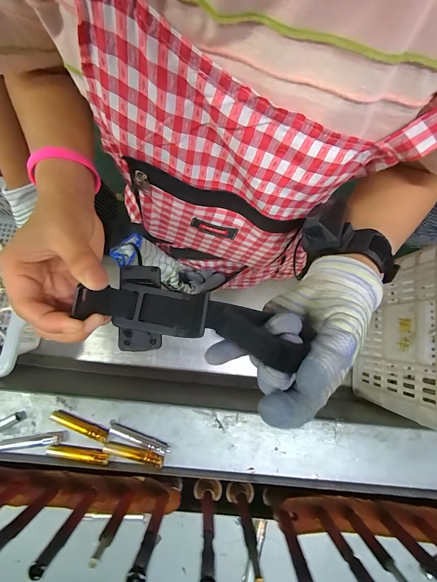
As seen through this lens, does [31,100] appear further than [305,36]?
Yes

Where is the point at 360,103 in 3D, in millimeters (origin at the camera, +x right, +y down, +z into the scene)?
(90, -119, 177)

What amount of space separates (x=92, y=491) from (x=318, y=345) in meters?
0.395

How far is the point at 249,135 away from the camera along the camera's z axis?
20.7 centimetres

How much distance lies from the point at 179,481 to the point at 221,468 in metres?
0.068

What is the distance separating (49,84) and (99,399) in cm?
40.7

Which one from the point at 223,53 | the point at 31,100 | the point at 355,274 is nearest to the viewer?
the point at 223,53

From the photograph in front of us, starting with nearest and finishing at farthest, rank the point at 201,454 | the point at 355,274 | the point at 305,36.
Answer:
the point at 305,36 → the point at 355,274 → the point at 201,454

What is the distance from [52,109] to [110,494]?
0.473 meters

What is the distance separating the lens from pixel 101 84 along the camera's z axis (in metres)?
0.201

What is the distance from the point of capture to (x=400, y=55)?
15.6 centimetres

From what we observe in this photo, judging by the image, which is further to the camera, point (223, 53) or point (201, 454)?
point (201, 454)

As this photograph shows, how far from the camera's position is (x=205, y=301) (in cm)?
20.2

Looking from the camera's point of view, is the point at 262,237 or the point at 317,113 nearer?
the point at 317,113

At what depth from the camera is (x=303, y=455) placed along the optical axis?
1.429 ft

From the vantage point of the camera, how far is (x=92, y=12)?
164mm

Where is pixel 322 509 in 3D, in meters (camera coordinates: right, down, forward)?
(0.143, 0.300, 0.387)

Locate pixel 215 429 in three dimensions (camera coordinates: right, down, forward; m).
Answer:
(-0.005, 0.214, 0.435)

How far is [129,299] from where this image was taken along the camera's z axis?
215 millimetres

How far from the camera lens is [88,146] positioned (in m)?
0.307

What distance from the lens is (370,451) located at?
434mm

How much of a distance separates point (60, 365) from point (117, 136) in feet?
1.760

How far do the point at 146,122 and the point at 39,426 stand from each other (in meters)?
0.448
